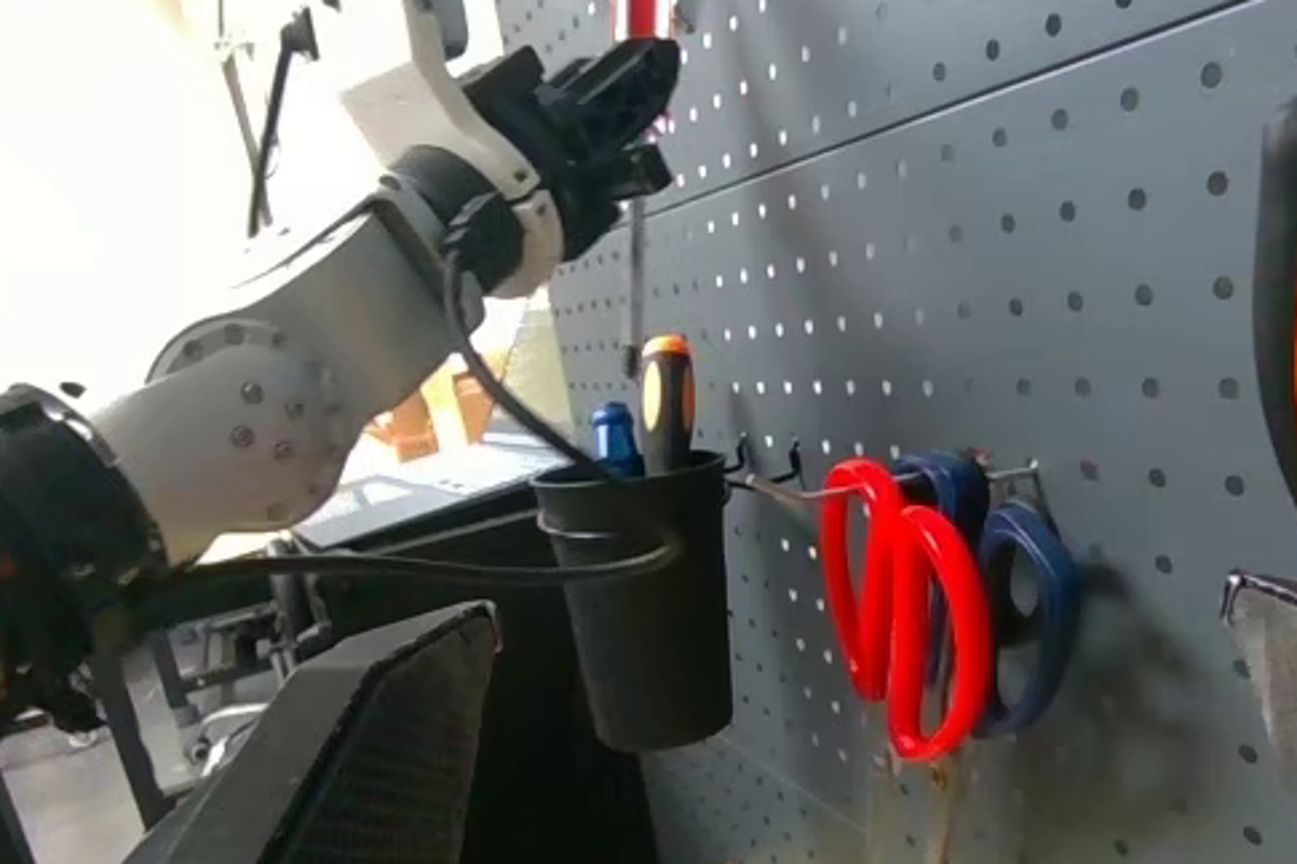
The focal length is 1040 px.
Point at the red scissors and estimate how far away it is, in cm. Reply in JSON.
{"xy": [915, 547], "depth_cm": 32.7}
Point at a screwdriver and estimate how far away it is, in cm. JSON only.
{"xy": [669, 397], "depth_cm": 47.3}
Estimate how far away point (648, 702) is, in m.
0.473
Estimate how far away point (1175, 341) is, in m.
0.259
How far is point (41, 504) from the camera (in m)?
0.231
